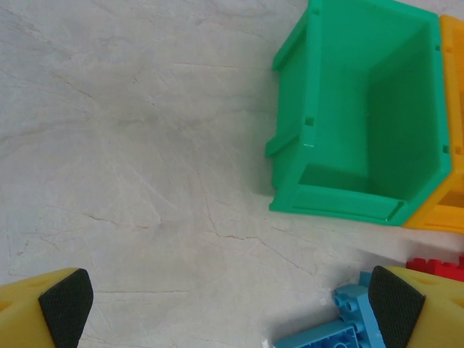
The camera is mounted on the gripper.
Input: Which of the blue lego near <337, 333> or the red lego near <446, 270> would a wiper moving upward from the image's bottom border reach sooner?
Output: The blue lego
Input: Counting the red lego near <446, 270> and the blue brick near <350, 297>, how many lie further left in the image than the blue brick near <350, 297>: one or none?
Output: None
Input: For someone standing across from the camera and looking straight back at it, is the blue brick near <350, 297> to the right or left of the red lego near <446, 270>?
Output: Right
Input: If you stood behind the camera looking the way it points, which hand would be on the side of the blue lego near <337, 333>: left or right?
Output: Right
